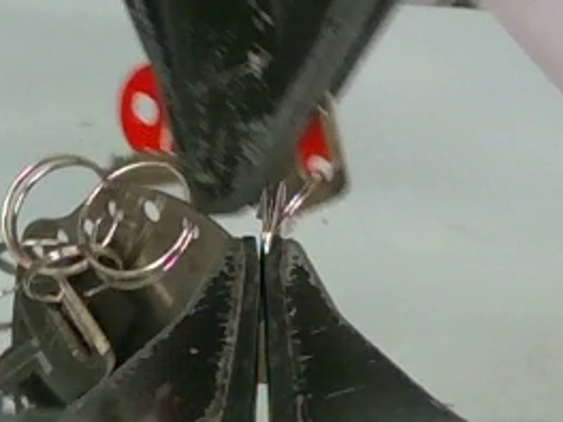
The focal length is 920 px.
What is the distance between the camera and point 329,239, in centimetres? 60.0
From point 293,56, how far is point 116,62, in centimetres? 53.3
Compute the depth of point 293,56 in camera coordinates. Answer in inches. 6.0
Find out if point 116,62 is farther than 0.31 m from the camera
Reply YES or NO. YES
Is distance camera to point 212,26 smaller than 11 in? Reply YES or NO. YES
